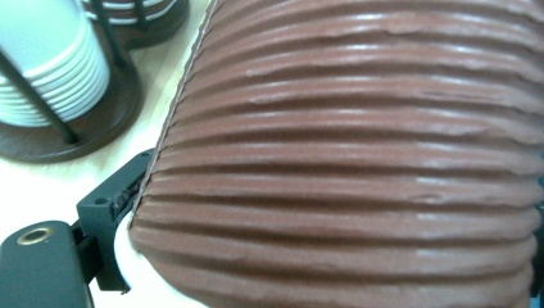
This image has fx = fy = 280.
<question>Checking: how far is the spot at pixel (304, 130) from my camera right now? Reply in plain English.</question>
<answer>It's about 5 cm away.</answer>
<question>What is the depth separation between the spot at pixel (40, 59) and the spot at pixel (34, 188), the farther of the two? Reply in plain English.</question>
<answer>I'd say 3 cm.</answer>
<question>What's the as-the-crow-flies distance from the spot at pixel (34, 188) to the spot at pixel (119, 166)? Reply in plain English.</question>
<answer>Straight line: 5 cm.</answer>
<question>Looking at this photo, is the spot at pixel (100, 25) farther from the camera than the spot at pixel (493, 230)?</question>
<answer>yep</answer>
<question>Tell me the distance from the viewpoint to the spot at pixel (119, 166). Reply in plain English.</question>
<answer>Approximately 18 cm.</answer>
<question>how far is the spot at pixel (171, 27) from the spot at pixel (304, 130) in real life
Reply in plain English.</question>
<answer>The distance is about 22 cm.</answer>
